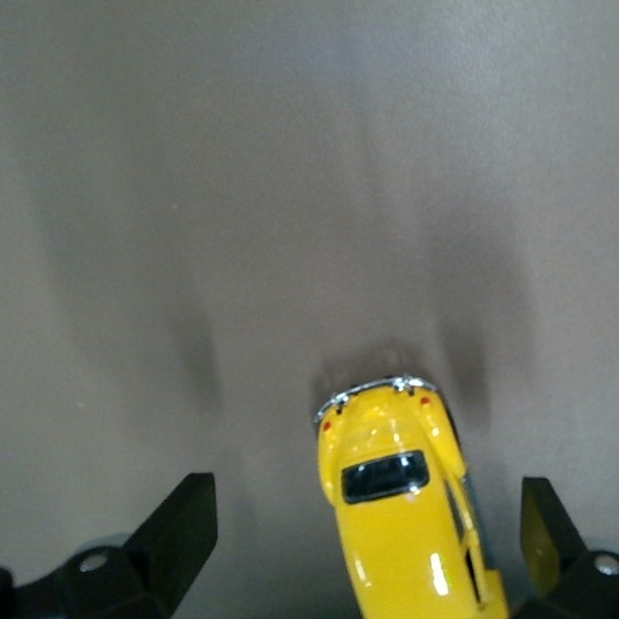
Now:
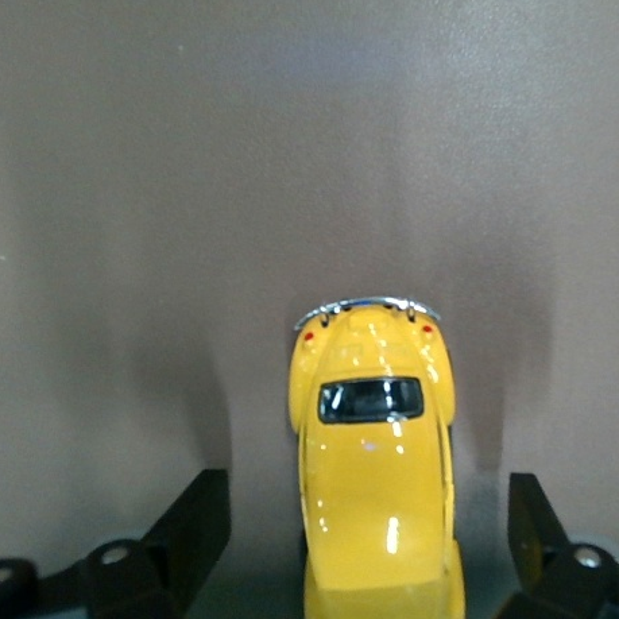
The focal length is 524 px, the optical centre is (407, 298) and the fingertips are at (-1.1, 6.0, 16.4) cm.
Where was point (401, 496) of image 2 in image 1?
[423, 555]
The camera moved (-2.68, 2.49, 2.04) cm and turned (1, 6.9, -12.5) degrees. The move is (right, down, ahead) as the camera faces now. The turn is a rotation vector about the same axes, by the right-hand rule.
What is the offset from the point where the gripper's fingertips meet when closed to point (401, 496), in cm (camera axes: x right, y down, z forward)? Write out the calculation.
Same point in image 1: (423, 555)
Lens distortion: small
With the camera's turn undone = (423, 555) rotated by (-1, -6.9, 12.5) degrees = (302, 559)
Parallax in x = 302 - 401 = -99 px
Pixels from centre = 302 - 407 = -105 px
Depth = (focal length * move right - pixels from centre * move ahead) / parallax = (524 * (-2.68) - (-105) * 2.04) / (-99) = (-1404.32 - (-214.2)) / (-99) = -1190.12 / (-99) = 12.0 cm
Right of the camera = (x - centre x) * depth / focal length = (401 - 407) * 12.0 / 524 = -0.1 cm
Down from the camera = (y - centre y) * depth / focal length = (496 - 298) * 12.0 / 524 = 4.5 cm
Offset = (right, down, depth) - fingertips = (-0.1, 4.5, 12.0) - (-1.1, 6.0, 16.4) = (1.0, -1.5, -4.4) cm
If I closed now, would that point be between the fingertips? no
